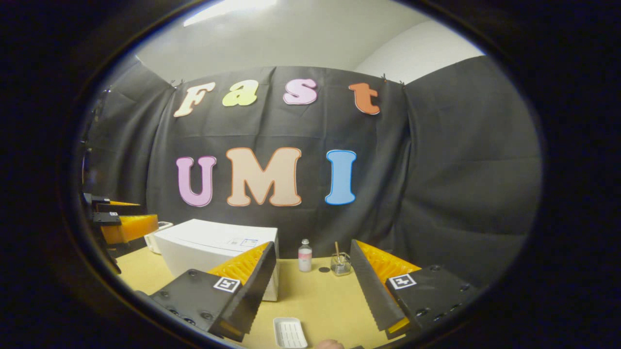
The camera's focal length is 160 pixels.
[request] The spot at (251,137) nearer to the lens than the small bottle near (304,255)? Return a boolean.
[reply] false
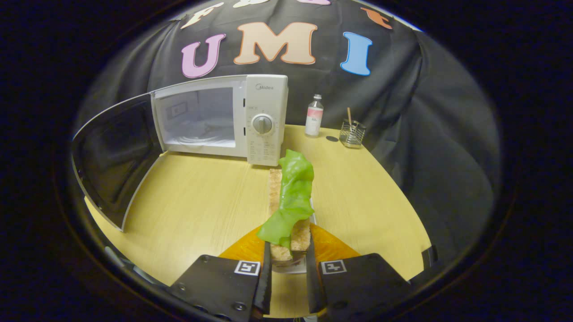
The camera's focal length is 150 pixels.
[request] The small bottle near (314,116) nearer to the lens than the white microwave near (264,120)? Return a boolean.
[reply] false
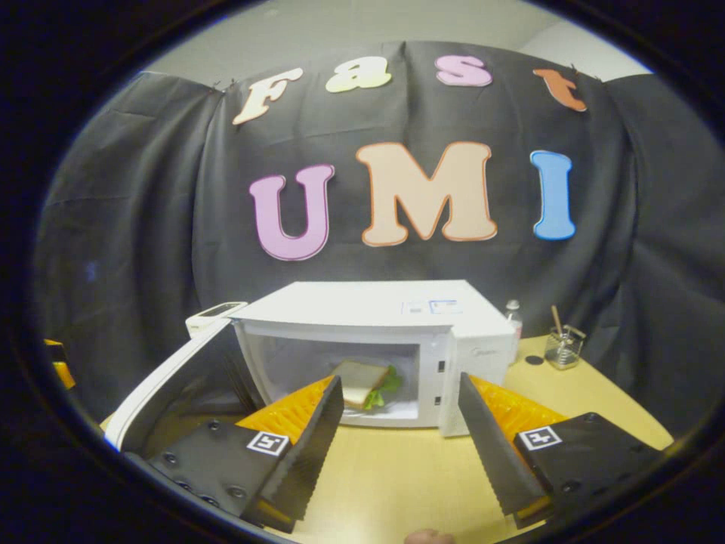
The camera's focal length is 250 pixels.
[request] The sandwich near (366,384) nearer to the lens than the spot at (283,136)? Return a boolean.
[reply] true
